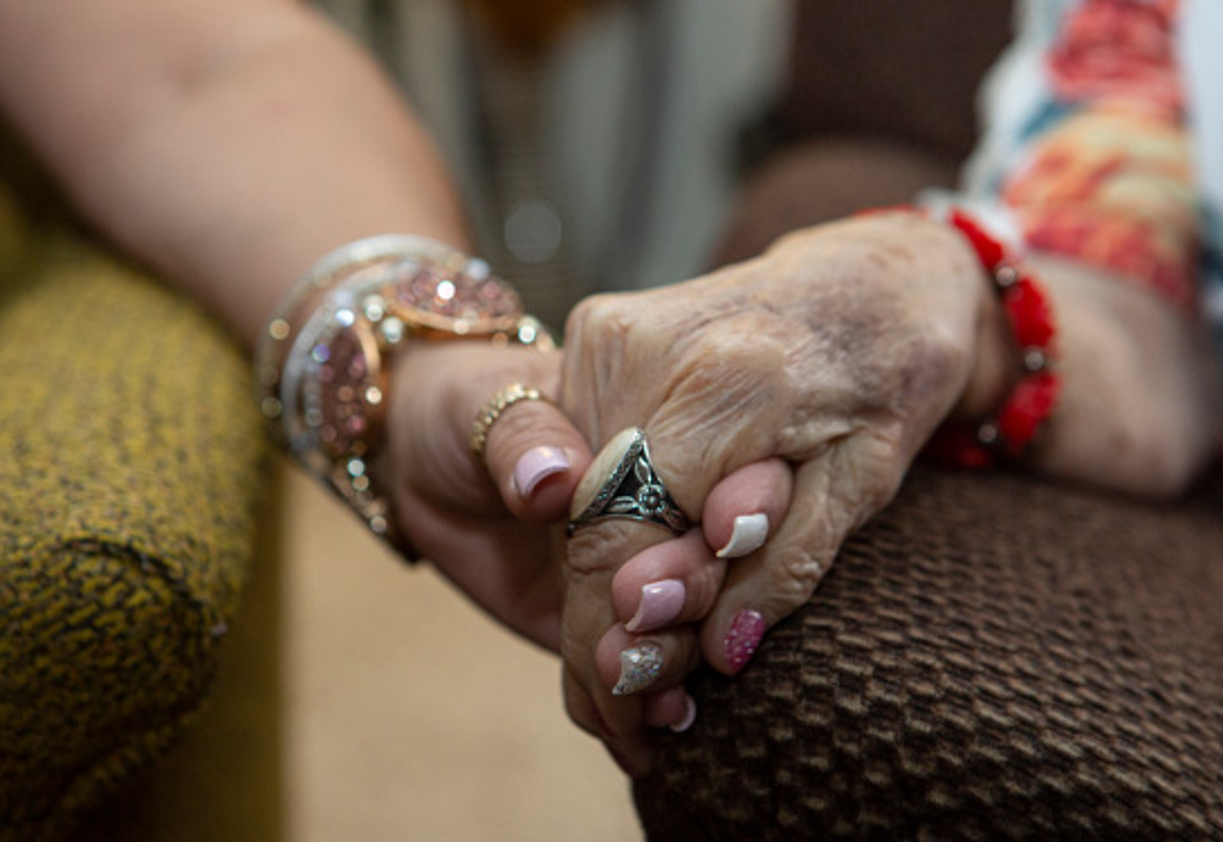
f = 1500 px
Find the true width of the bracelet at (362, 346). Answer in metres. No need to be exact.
0.06 m
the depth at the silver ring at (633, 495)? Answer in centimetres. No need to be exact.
27 cm
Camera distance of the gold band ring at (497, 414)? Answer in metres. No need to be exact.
0.29 m
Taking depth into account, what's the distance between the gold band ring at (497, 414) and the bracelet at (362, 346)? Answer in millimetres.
62 mm
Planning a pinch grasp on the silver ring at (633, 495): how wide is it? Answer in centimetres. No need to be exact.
2 cm
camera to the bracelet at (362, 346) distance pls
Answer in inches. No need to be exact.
13 in
